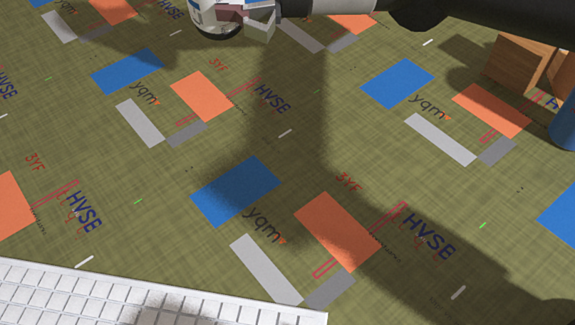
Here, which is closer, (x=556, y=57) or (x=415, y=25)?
(x=415, y=25)

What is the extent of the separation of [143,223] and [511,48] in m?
0.510

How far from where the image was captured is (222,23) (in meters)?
0.503

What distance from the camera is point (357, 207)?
1.703 feet

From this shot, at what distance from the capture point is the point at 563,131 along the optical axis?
53.9cm

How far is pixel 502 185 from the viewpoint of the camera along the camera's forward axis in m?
0.529

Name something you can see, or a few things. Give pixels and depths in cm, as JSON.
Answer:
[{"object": "block", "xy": [519, 62], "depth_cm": 58.9}]

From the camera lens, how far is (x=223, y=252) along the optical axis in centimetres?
49.2

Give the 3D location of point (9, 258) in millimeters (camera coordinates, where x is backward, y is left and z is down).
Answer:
(-484, 295, 102)

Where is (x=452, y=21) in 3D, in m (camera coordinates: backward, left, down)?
(-0.717, -0.261, -0.224)

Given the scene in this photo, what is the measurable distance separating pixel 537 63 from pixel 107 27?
2.097 ft

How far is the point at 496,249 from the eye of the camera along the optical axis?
1.577 ft

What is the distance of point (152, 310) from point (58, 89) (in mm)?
386

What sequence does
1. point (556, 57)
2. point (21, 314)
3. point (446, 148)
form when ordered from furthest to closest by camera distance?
point (556, 57), point (446, 148), point (21, 314)

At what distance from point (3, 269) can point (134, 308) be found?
0.498 ft

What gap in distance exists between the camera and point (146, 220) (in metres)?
0.520

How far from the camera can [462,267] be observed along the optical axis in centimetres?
47.0

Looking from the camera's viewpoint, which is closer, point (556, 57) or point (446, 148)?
point (446, 148)
